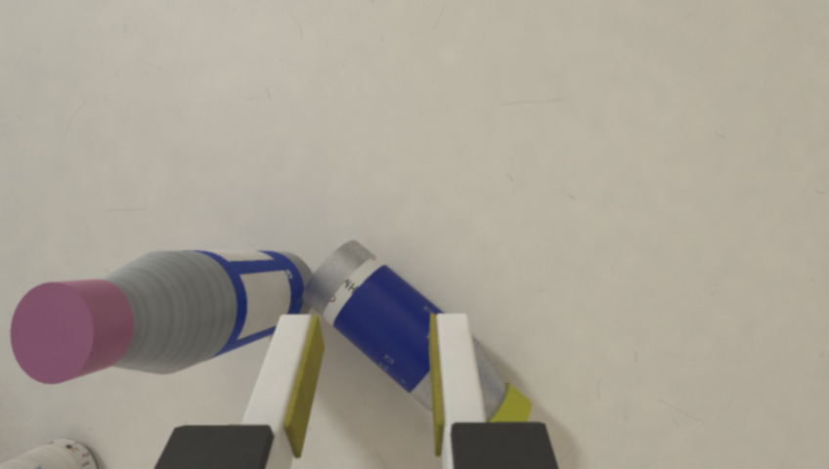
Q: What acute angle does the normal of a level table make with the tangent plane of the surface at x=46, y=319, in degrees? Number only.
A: 90
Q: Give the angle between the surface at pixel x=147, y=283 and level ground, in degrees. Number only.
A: 66
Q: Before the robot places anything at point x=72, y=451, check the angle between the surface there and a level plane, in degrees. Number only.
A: 90
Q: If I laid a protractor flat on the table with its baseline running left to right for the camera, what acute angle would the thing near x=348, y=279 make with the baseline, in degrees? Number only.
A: 38
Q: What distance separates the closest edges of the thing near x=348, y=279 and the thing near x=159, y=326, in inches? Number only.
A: 0.2
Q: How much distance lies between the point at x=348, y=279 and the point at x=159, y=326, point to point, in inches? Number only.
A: 3.1
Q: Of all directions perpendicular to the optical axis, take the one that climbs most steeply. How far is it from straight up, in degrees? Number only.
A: 80
